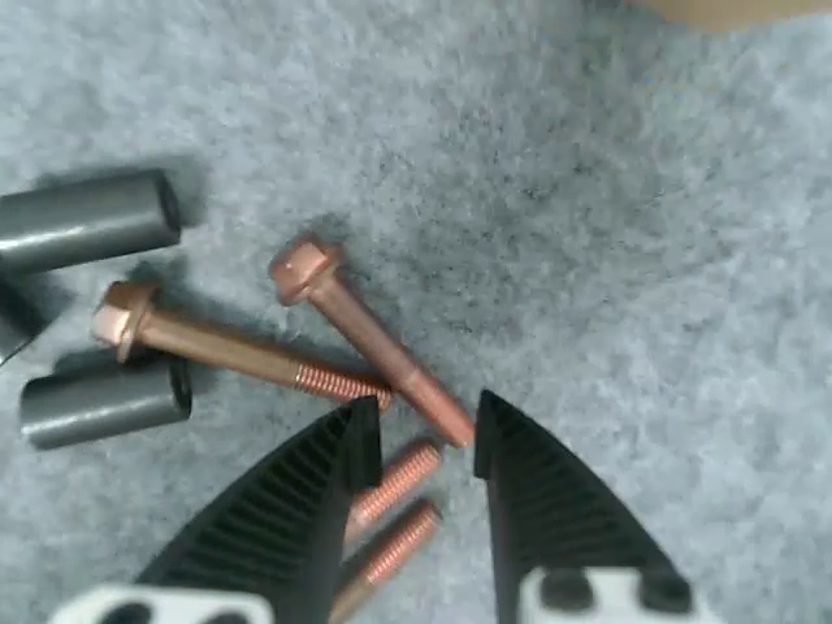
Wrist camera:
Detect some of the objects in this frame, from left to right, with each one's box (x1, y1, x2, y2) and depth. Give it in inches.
dark grey cylinder: [0, 170, 181, 274]; 5.0 in
dark grey cylinder: [21, 358, 191, 450]; 5.4 in
copper bolt: [92, 282, 391, 410]; 5.2 in
copper bolt: [270, 235, 474, 446]; 5.5 in
copper bolt: [329, 500, 441, 624]; 6.8 in
copper bolt: [344, 441, 442, 543]; 6.5 in

